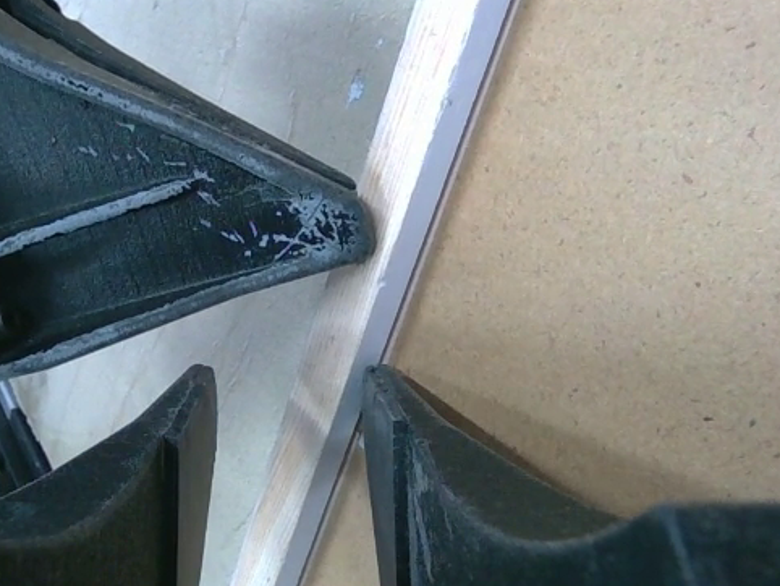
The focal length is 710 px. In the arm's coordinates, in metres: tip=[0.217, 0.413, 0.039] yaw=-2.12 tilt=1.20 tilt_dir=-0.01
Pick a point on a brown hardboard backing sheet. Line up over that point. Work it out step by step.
Brown hardboard backing sheet: at (690, 319)
Going straight down, the gripper lands at: (320, 377)
Offset right in the picture ≈ 0.073 m
Offset up in the picture ≈ 0.012 m
Picture right, in the arm's axes = (cos(yaw), sin(yaw)) = (cos(-2.12), sin(-2.12)) = (-0.522, -0.853)
Picture up, in the arm's axes = (-sin(yaw), cos(yaw)) = (0.853, -0.522)
Move = offset right × picture right + offset up × picture up = 0.073 × (-0.522, -0.853) + 0.012 × (0.853, -0.522) = (-0.028, -0.069) m
Target = tip + move = (0.217, 0.413) + (-0.028, -0.069) = (0.189, 0.344) m
Distance to move = √((-0.028)² + (-0.069)²) = 0.074 m
Already lined up (within 0.02 m)? 0.074 ≥ 0.02, so no
